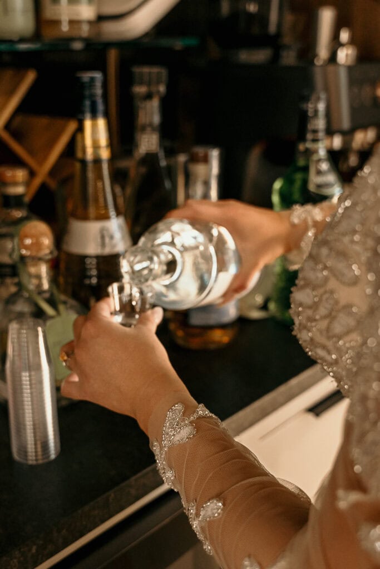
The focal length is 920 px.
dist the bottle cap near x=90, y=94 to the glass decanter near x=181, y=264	230 mm
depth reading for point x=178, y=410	806 mm
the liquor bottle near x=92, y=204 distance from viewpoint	1136 mm
